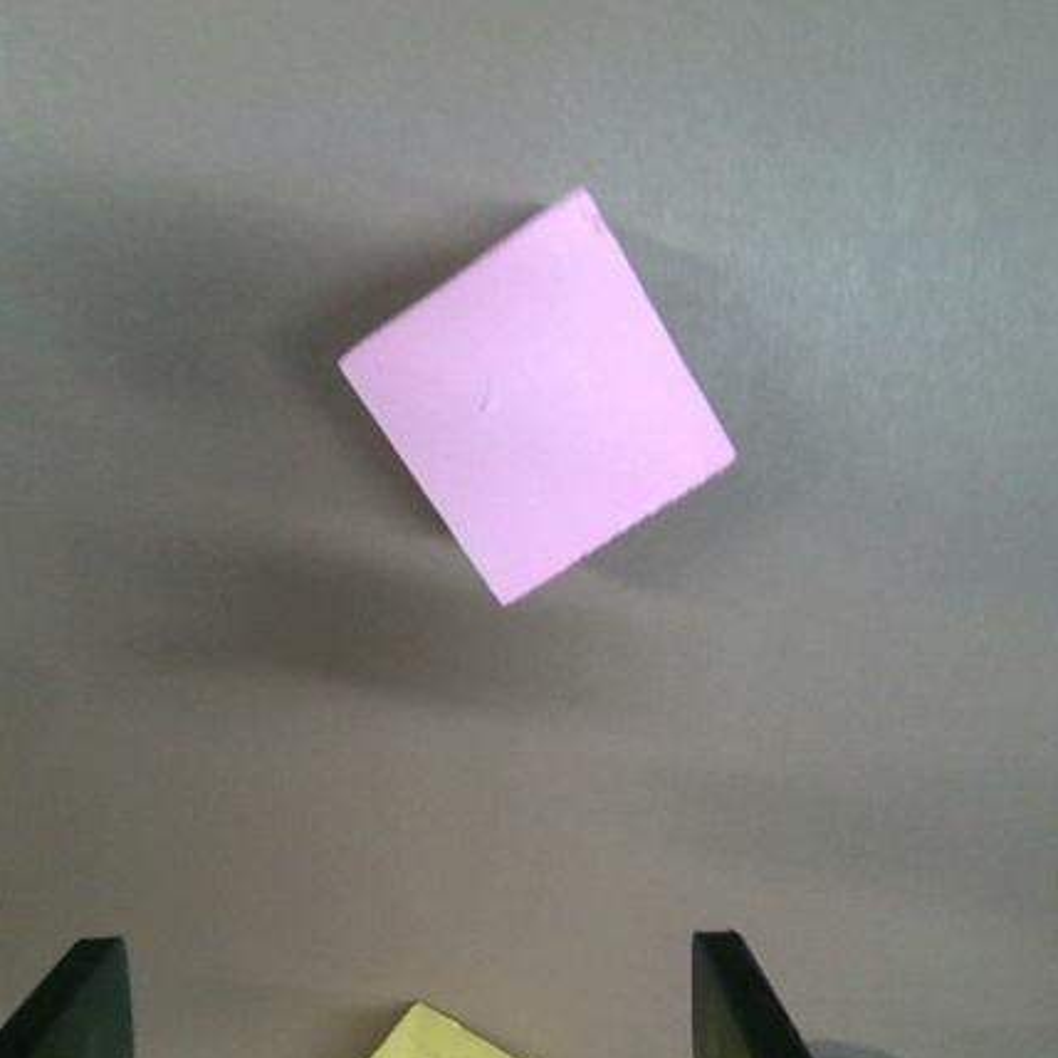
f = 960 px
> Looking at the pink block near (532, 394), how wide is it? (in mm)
Somewhere near 58 millimeters.
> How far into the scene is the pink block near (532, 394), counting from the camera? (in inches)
Depth: 7.6 inches.
